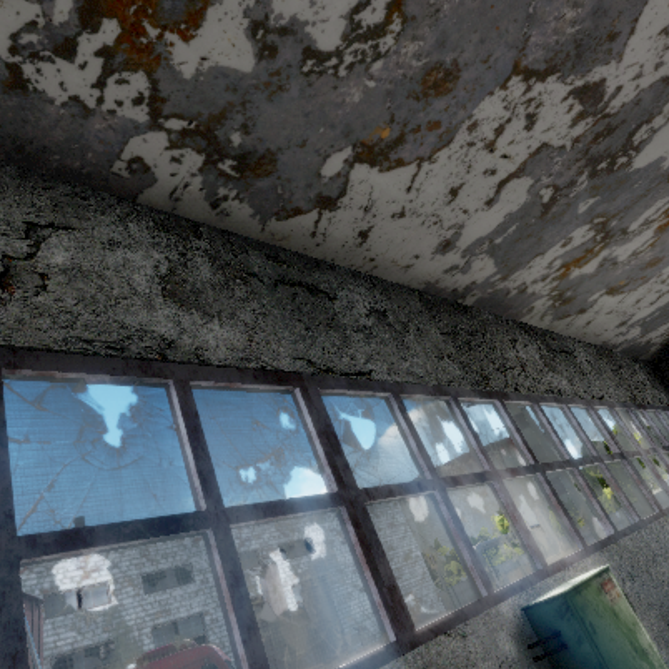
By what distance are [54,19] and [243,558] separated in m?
41.4

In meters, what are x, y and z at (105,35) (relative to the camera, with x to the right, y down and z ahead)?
(-1.60, -2.09, 3.81)

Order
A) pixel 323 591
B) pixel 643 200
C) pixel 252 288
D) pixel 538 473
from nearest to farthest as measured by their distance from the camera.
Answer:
pixel 252 288, pixel 538 473, pixel 643 200, pixel 323 591

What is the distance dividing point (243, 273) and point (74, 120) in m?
1.97

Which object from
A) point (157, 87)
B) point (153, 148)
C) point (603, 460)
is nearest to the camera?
point (157, 87)

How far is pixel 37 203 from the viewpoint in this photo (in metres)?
4.21

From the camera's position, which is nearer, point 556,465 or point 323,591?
point 556,465

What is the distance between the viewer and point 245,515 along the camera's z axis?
3737 mm

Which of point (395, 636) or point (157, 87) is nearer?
point (395, 636)

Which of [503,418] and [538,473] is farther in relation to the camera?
[503,418]

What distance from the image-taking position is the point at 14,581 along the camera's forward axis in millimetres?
2614

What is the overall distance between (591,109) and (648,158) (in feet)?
6.51

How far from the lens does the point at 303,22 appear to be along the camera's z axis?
4248mm

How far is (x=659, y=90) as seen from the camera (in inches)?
257

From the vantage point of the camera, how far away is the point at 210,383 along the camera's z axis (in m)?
4.34

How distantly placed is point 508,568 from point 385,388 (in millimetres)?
55547

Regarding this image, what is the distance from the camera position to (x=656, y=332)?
15.4 meters

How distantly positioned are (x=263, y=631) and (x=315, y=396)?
3951cm

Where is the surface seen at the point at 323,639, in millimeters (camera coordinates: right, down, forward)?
(-710, 19970, 34119)

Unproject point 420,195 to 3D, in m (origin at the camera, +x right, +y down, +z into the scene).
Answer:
(1.03, -1.67, 6.48)

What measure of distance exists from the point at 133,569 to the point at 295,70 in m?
27.6

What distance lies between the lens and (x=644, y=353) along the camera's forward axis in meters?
17.0

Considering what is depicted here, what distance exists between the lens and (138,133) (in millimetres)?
4497
